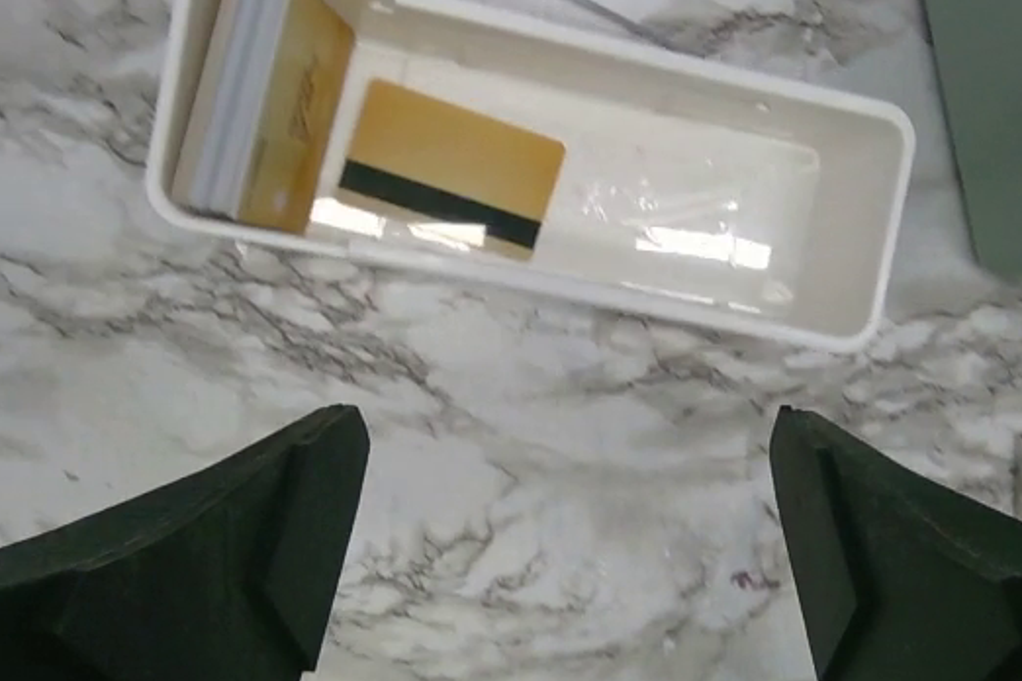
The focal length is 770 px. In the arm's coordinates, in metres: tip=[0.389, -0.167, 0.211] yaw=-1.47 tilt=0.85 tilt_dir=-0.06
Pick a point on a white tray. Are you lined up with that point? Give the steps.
White tray: at (829, 272)
Where the gripper would land if lowered vertically: (509, 358)
Gap right in the image ≈ 0.138 m
Gap up in the image ≈ 0.038 m
Image right, in the arm's axes = (cos(yaw), sin(yaw)) = (cos(-1.47), sin(-1.47)) = (0.101, -0.995)
Image up, in the arm's axes = (-sin(yaw), cos(yaw)) = (0.995, 0.101)
Move = gap right × image right + gap up × image up = 0.138 × (0.101, -0.995) + 0.038 × (0.995, 0.101) = (0.052, -0.133) m
Target = tip + move = (0.389, -0.167) + (0.052, -0.133) = (0.441, -0.300) m
Length of the move = √(0.052² + (-0.133)²) = 0.143 m
Lined up (within 0.02 m)? 0.143 ≥ 0.02, so no
